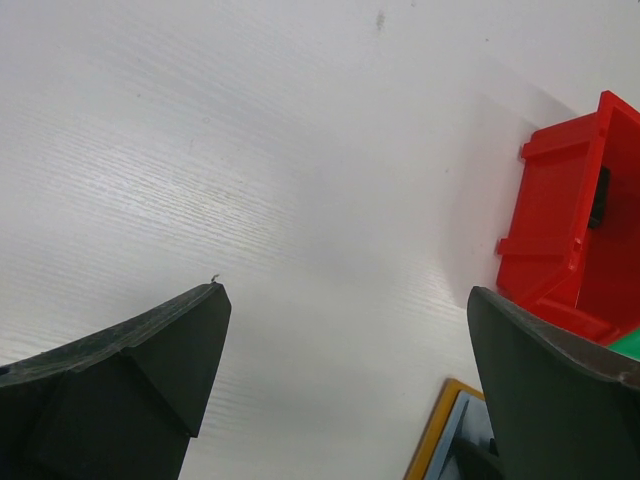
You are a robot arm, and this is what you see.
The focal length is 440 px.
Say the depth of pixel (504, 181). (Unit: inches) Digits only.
14.3
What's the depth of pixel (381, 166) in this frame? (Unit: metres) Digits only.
0.324
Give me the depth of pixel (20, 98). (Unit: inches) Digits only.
9.9
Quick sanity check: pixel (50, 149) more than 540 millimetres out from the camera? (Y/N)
N.
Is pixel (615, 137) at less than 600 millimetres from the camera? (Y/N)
Y.
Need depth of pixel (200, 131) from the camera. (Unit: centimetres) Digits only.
28.2
